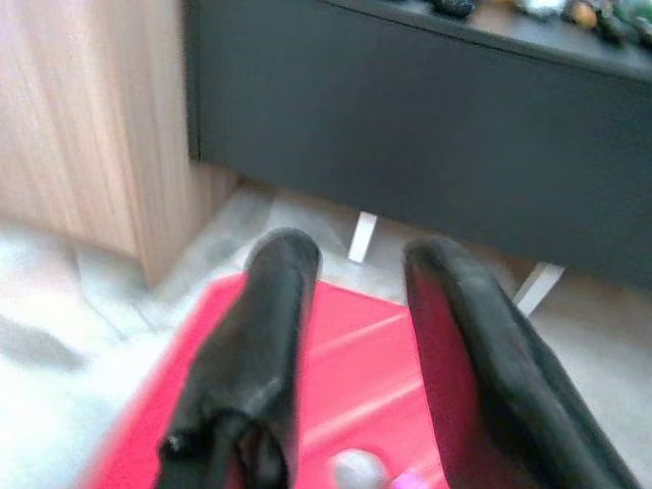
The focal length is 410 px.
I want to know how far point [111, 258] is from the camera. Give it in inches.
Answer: 32.6 inches
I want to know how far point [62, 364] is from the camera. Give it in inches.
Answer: 26.5 inches
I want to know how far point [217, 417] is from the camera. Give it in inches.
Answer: 2.4 inches
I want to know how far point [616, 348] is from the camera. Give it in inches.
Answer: 35.6 inches
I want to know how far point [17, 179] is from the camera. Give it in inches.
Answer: 27.7 inches
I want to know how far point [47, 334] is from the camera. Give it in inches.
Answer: 27.6 inches
